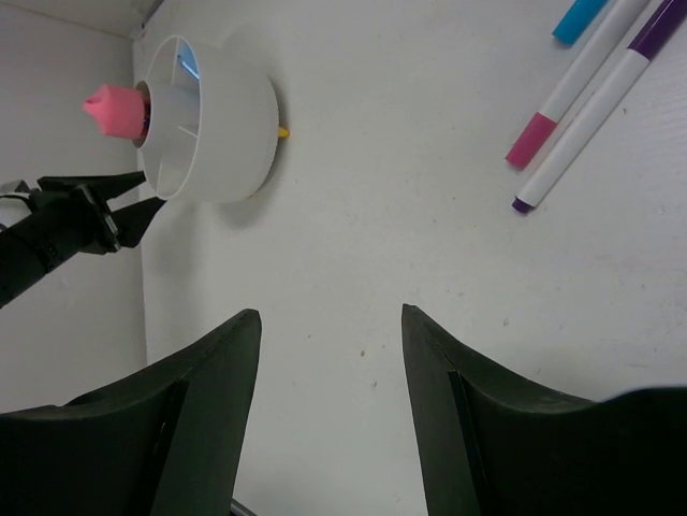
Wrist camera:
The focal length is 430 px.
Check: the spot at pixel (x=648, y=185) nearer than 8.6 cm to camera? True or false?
false
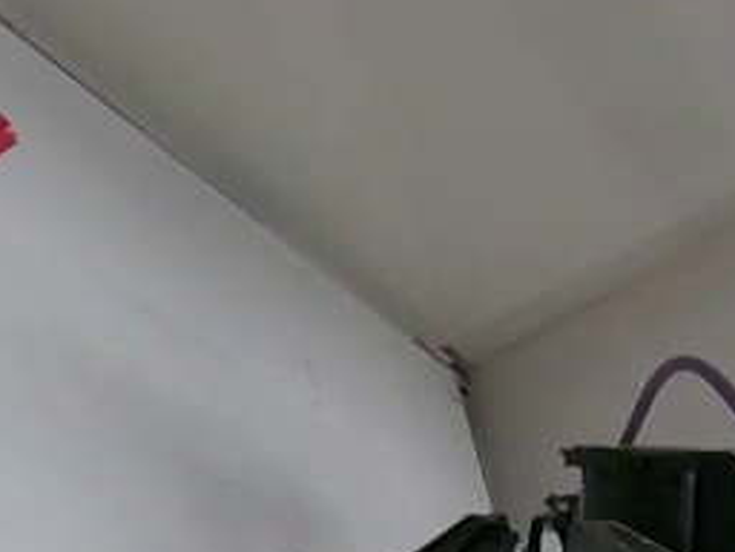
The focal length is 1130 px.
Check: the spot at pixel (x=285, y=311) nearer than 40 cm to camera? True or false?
false
